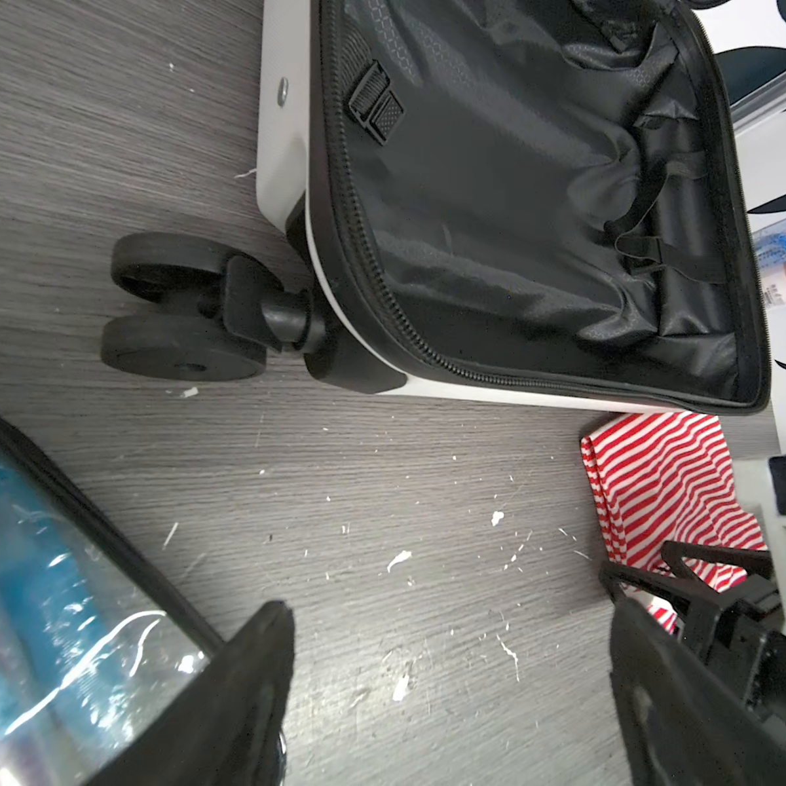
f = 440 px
Operator: With the gripper held still, would the black wheel seen at (152, 345) need to move right to line up with it? Format: JSON
Robot: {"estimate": true}
Operator: Which way — right or left — should the gripper move to line up with the cloth seen at (655, 460)? Format: JSON
Robot: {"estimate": "right"}
Operator: depth check: moving the cloth seen at (655, 460) to the black wheel seen at (152, 345), does it go closer to the camera or farther from it? Format: JSON
Robot: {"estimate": "closer"}
